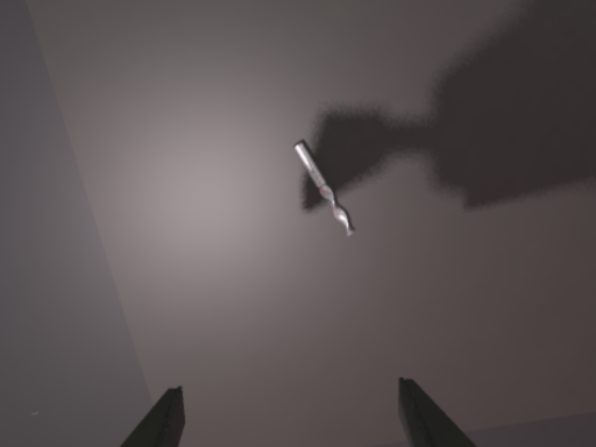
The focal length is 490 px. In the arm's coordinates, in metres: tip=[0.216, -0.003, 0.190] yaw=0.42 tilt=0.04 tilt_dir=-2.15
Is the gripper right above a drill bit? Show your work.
Drill bit: pixel (321, 184)
Where the gripper would land: (295, 247)
Offset right in the picture ≈ 0.017 m
Offset up in the picture ≈ 0.041 m
Picture right, in the arm's axes = (cos(yaw), sin(yaw)) = (cos(0.42), sin(0.42)) = (0.913, 0.408)
Picture up, in the arm's axes = (-sin(yaw), cos(yaw)) = (-0.408, 0.913)
Move = offset right × picture right + offset up × picture up = 0.017 × (0.913, 0.408) + 0.041 × (-0.408, 0.913) = (-0.001, 0.044) m
New position = tip + move = (0.216, -0.003) + (-0.001, 0.044) = (0.215, 0.041) m
Length of the move = √((-0.001)² + 0.044²) = 0.044 m
Lined up (within 0.02 m)? 0.044 ≥ 0.02, so no
